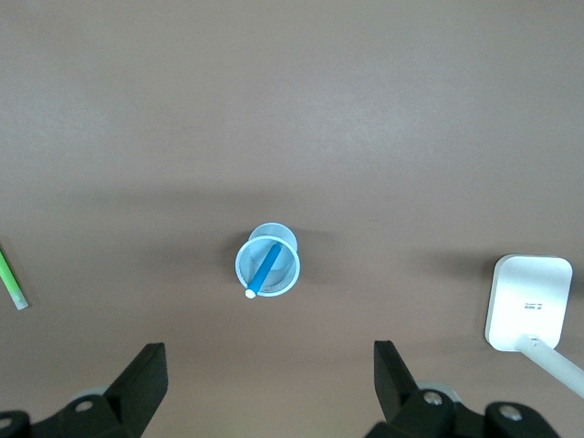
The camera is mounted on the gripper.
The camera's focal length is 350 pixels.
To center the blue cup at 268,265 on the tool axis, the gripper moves 2.3 cm to the left and 4.8 cm down.
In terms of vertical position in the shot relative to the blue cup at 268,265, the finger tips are further down.
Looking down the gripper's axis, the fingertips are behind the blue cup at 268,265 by 35.2 cm.
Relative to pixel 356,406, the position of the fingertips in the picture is higher.
